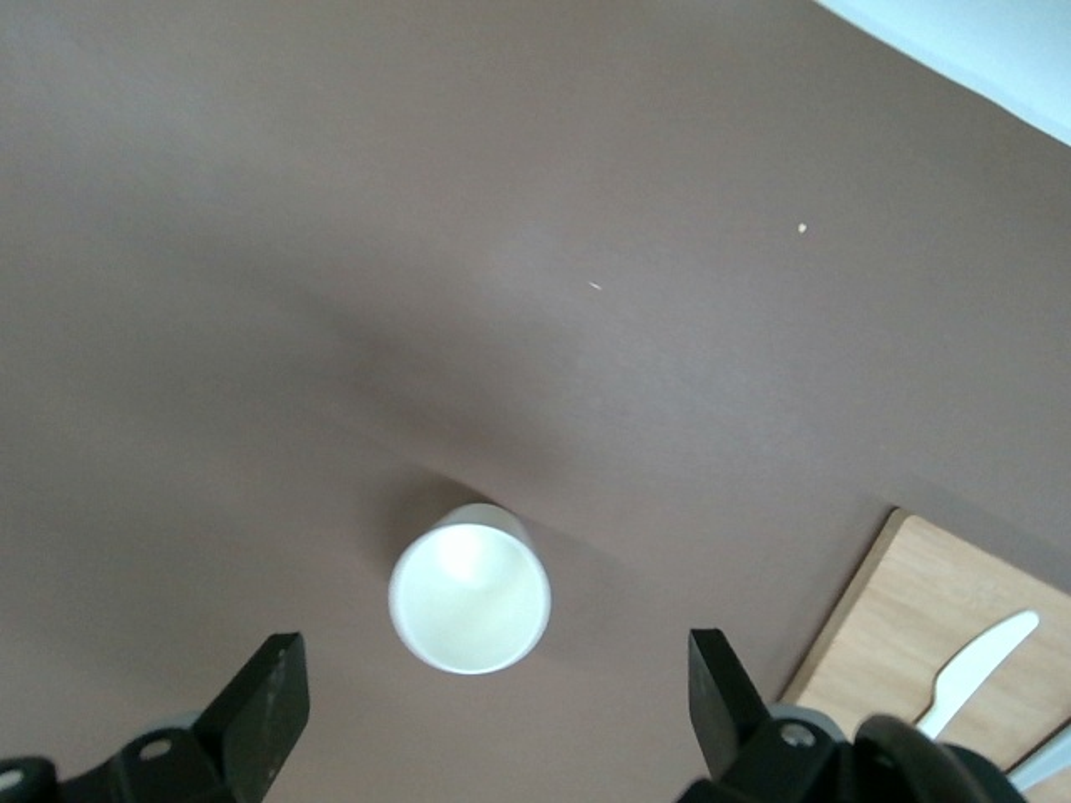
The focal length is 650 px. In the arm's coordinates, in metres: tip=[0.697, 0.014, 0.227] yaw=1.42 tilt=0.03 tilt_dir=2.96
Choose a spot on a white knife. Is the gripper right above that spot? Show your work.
White knife: at (979, 661)
Going straight down, the gripper lands at: (517, 470)
Offset right in the picture ≈ 0.276 m
Offset up in the picture ≈ -0.119 m
Picture right, in the arm's axes = (cos(yaw), sin(yaw)) = (cos(1.42), sin(1.42)) = (0.150, 0.989)
Picture up, in the arm's axes = (-sin(yaw), cos(yaw)) = (-0.989, 0.150)
Move = offset right × picture right + offset up × picture up = 0.276 × (0.150, 0.989) + (-0.119) × (-0.989, 0.150) = (0.159, 0.255) m
New position = tip + move = (0.697, 0.014) + (0.159, 0.255) = (0.856, 0.269) m
Length of the move = √(0.159² + 0.255²) = 0.301 m
Lined up (within 0.02 m)? 0.301 ≥ 0.02, so no
